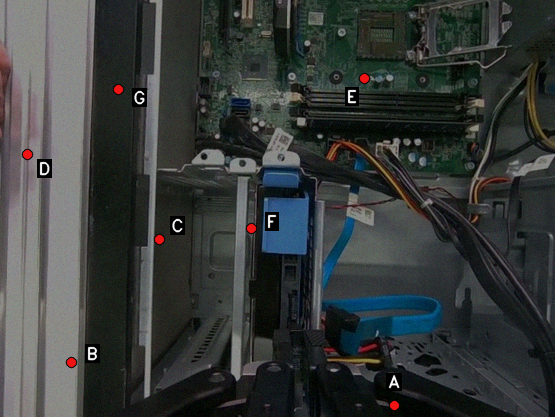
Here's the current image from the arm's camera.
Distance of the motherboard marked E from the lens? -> about 299 mm
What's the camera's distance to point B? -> about 329 mm
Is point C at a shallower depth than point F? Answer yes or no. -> no
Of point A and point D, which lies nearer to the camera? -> point A
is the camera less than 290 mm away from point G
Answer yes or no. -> yes
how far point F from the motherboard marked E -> about 202 mm
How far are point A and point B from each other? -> about 338 mm
